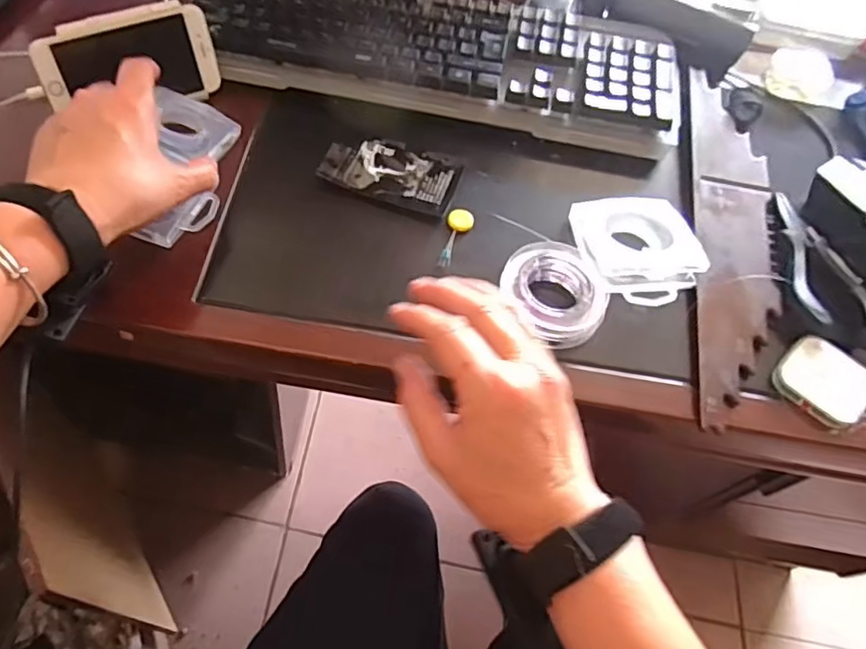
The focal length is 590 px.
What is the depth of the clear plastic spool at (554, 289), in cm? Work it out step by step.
Edges: (518, 248), (593, 335)
True span ≈ 7.9 cm
Span in pixels = sqrt((593 - 518)^2 + (335 - 248)^2) = 115 px
Depth = focal length * true span / span in pixels = 590 * 7.9 / 115 = 40.5 cm
